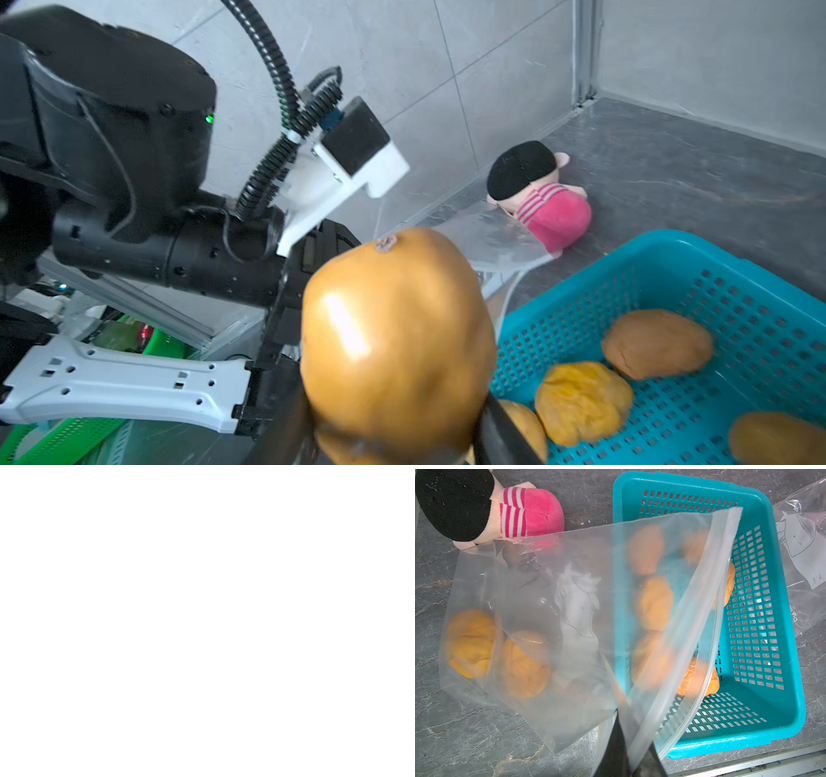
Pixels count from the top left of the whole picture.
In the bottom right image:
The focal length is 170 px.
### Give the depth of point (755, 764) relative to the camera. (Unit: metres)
Close to 0.316 metres.

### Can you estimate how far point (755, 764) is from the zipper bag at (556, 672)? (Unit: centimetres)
roughly 39.5 centimetres

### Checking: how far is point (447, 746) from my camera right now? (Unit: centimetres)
27.4 centimetres.

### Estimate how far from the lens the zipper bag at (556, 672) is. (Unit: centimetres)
Approximately 28.9 centimetres.

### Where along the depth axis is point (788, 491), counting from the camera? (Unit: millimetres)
Roughly 406 millimetres from the viewpoint.

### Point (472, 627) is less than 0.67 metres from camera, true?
yes

